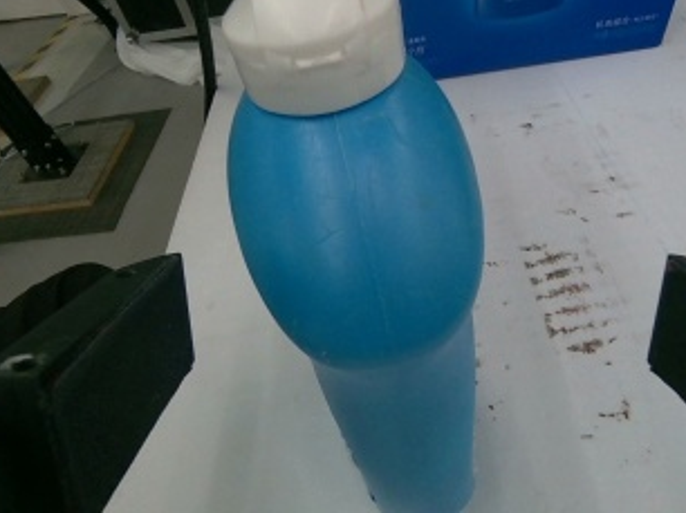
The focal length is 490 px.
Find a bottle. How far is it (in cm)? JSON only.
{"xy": [364, 269], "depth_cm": 8.3}
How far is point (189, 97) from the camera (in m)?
1.773
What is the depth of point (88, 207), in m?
1.424
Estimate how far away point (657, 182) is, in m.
0.299
